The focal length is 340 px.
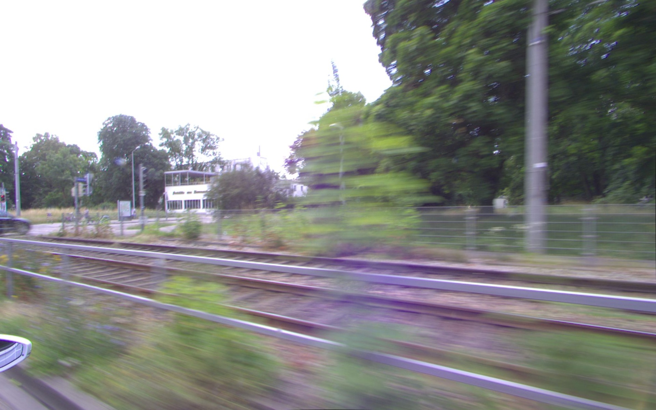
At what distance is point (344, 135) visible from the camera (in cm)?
206

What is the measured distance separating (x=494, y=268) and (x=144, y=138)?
6645cm

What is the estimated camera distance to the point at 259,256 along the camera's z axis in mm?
10446

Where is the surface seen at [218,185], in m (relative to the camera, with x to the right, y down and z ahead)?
(-7.29, -1.64, 22.30)

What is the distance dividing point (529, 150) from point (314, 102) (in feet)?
35.8

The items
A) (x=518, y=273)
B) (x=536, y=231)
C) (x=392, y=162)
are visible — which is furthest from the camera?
(x=392, y=162)

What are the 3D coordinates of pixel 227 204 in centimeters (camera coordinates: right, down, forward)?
(-700, -43, 2334)

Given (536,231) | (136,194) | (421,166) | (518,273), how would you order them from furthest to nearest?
(136,194) > (421,166) > (536,231) > (518,273)

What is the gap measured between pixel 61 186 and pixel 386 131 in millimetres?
87661

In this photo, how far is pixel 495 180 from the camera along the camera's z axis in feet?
55.3

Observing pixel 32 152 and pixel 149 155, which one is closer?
pixel 149 155

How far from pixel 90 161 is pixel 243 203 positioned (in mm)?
72405

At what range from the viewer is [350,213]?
6.46 ft

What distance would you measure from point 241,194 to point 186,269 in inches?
506

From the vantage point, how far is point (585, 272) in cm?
744

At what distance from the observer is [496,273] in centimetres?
691

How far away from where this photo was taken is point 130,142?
194 ft

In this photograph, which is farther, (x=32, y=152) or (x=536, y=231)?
(x=32, y=152)

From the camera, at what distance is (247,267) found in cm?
862

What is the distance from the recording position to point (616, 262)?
7605 millimetres

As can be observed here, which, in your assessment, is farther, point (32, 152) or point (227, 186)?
point (32, 152)

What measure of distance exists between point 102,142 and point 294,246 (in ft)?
215

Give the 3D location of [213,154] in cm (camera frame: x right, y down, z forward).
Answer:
(-2593, -1238, 7593)
